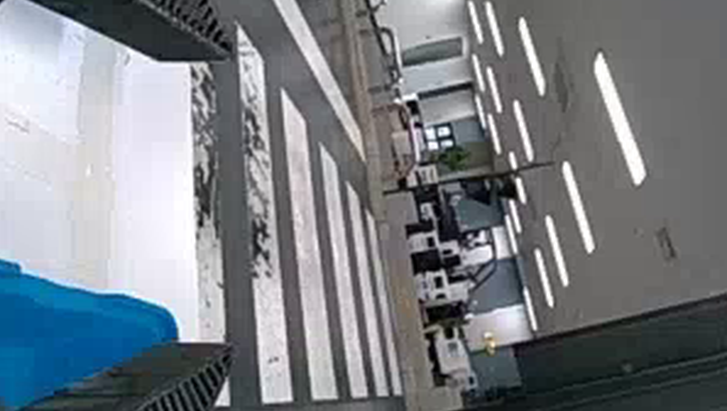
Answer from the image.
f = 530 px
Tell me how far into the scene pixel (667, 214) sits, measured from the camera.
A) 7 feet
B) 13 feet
B
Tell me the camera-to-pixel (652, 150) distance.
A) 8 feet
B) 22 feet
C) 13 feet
C
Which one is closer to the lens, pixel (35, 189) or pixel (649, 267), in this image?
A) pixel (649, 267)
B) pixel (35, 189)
B
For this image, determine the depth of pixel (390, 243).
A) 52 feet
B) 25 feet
B
